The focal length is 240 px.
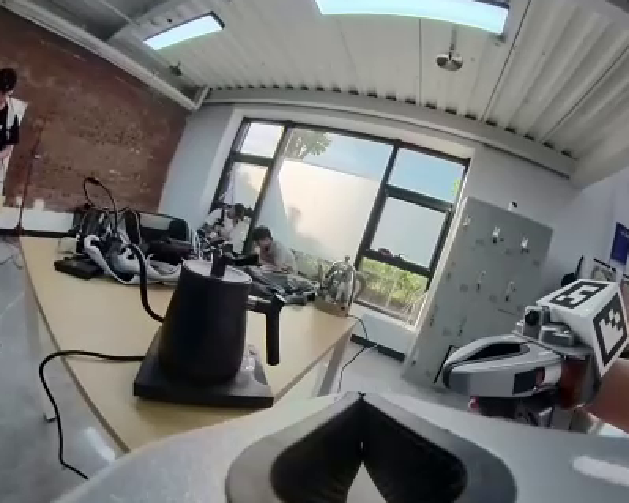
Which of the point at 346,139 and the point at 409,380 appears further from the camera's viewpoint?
the point at 346,139

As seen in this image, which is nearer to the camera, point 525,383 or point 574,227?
point 525,383

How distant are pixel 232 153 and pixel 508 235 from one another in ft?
12.73

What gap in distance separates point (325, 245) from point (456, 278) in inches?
67.55

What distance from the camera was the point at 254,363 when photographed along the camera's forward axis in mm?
374

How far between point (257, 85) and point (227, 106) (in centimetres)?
61.6

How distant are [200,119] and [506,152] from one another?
4.46 meters

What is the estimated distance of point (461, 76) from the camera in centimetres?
166.7

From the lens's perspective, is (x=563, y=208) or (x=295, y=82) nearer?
(x=563, y=208)

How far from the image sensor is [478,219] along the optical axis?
5.901ft

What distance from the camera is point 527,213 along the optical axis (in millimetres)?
1956

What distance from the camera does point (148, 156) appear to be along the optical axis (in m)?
3.47

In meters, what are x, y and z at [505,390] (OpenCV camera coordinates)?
(0.148, 0.108, 0.131)

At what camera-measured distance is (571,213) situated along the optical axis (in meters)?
1.74

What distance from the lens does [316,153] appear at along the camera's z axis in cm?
327.3

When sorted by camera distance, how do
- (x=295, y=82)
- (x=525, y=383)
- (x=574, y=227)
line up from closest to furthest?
(x=525, y=383) → (x=574, y=227) → (x=295, y=82)

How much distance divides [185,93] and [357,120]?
300.4 cm

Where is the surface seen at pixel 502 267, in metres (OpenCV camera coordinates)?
(1.634, 0.103, 1.691)

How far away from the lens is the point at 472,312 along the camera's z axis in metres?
1.76

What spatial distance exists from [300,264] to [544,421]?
314.7 centimetres

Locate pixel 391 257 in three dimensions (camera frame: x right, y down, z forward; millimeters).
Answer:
(933, 67, 2778)

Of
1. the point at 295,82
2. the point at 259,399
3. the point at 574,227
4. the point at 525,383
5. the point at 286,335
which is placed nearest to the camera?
the point at 525,383

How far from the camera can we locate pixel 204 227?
328.2 cm
